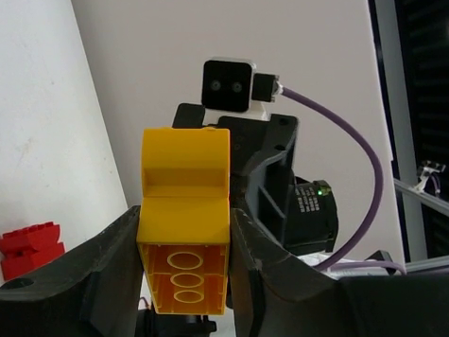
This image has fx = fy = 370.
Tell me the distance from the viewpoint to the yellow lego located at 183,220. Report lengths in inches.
I'd estimate 5 in.
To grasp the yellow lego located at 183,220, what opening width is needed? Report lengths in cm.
Approximately 3 cm.
